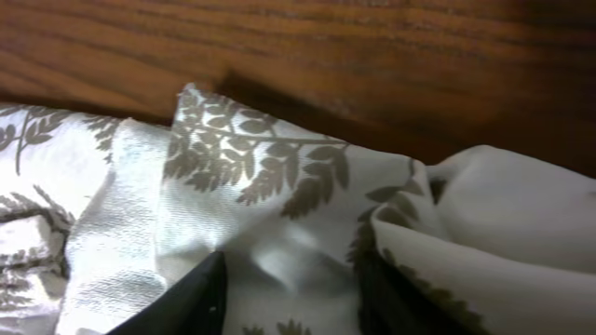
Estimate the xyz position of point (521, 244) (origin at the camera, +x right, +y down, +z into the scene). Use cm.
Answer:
(5.9, 2.0, 7.8)

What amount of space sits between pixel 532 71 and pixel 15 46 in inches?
9.00

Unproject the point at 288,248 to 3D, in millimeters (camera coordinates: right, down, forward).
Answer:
(-2, 25, 90)

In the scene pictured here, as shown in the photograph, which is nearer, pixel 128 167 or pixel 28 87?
pixel 128 167

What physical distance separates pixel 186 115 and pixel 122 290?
0.071 metres

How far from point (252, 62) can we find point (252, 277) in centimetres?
7.7

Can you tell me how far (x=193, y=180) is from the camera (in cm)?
10.0

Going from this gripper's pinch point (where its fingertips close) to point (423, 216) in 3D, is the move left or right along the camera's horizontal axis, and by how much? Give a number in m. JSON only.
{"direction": "right", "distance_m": 0.035}

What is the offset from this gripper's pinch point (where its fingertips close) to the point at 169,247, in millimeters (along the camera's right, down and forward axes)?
(-42, -8, 6)

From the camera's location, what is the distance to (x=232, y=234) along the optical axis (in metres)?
0.094

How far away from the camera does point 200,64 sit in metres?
0.122

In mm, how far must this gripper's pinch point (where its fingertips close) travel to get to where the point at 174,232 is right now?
42

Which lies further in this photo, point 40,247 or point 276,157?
point 40,247

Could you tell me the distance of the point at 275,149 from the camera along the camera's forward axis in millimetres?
93

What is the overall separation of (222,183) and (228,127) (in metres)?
0.018

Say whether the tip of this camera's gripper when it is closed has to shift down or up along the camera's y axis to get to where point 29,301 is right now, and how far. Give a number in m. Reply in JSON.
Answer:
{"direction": "down", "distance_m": 0.027}

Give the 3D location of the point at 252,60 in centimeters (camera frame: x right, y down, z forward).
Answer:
(-1.6, -4.1, 11.5)

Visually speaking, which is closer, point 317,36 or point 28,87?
point 317,36

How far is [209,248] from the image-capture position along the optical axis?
0.314 feet

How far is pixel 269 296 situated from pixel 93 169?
0.307 feet

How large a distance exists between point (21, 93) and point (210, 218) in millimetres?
141

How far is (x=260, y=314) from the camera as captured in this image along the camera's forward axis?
0.295 feet

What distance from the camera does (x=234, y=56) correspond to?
118 mm

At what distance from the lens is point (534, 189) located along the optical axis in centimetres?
8.0

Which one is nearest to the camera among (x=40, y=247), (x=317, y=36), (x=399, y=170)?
(x=399, y=170)

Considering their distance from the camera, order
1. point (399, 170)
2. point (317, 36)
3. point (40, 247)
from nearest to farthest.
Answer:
point (399, 170) < point (317, 36) < point (40, 247)

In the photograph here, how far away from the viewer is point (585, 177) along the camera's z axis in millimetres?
80
